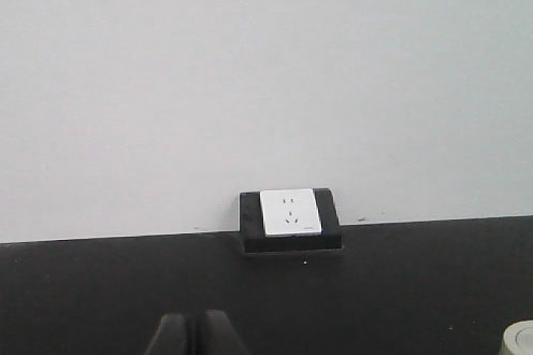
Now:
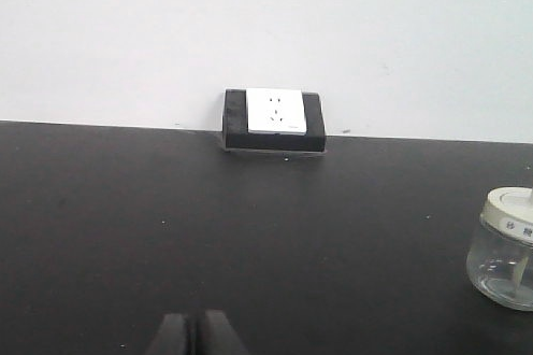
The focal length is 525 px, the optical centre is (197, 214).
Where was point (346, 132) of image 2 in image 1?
[361, 221]
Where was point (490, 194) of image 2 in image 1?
[506, 331]
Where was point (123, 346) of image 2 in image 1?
out of view
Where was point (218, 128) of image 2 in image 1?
[236, 228]
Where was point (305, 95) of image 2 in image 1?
[317, 191]
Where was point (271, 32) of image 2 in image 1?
[278, 138]
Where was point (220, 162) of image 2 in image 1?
[241, 274]
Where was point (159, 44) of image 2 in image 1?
[173, 159]
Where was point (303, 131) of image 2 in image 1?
[319, 231]
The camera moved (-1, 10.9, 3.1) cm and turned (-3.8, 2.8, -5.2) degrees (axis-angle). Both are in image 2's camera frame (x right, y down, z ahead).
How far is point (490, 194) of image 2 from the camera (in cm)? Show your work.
Same point in image 1: (506, 331)
Lens distortion: small
With the camera's turn undone = (506, 331) rotated by (3.8, -2.8, 5.2) degrees = (459, 318)
Disparity in y = 318 - 194 = 124 px
Pixels from centre = 318 - 214 = 104 px
Depth = (focal length × move down - pixels from centre × move ahead) / disparity = (525 × 10.9 - 104 × 3.1) / 124 = (5722.5 - 322.4) / 124 = 5400.1 / 124 = 43.5 cm
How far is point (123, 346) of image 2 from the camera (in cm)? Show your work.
Same point in image 1: out of view, so can't triangulate
Depth by eye ≈ 36.3 cm
